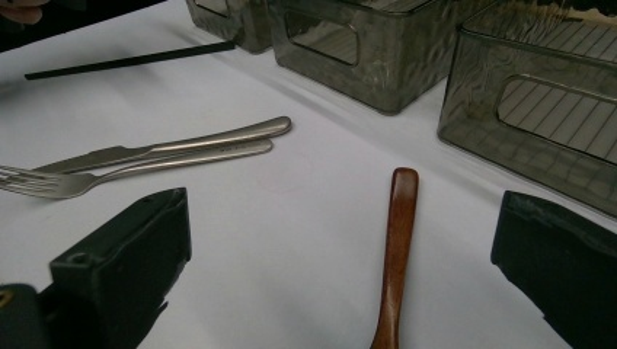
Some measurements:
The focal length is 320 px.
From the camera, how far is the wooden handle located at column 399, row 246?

roughly 161 mm

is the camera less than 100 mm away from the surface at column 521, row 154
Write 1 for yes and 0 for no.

0

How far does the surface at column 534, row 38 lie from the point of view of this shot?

roughly 284 mm

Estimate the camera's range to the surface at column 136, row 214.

roughly 71 mm

